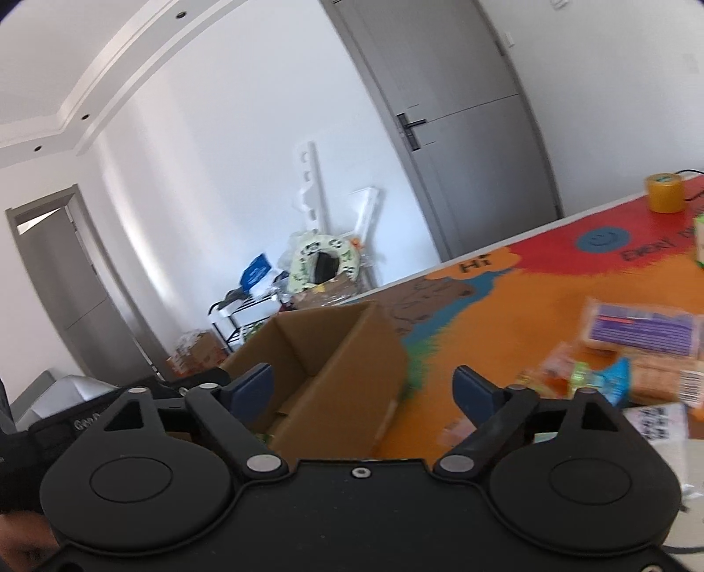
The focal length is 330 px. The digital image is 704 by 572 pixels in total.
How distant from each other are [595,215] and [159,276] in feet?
9.314

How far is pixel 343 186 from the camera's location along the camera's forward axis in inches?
75.48

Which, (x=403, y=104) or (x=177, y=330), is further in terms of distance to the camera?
(x=177, y=330)

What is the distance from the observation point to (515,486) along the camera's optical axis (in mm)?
47

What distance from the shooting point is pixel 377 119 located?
1.730 metres

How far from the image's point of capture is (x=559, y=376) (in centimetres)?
23.1

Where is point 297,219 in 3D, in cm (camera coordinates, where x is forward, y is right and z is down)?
(204.0, -40.5, -45.0)

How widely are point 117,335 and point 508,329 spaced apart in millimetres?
2950

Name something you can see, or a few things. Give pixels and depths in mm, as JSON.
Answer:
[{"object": "colourful mat", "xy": [506, 308], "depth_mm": 386}, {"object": "loose snacks", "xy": [634, 352], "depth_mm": 195}]

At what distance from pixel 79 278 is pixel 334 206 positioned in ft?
7.322

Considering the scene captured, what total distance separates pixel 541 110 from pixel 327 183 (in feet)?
4.432

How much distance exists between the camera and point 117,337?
87.56 inches

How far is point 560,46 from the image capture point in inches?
35.09

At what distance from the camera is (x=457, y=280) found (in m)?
0.514

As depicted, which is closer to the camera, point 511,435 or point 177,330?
point 511,435

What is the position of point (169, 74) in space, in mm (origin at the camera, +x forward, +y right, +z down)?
(1668, -1365, -1538)

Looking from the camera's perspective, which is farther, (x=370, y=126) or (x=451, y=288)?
(x=370, y=126)

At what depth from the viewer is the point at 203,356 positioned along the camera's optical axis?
7.799 feet
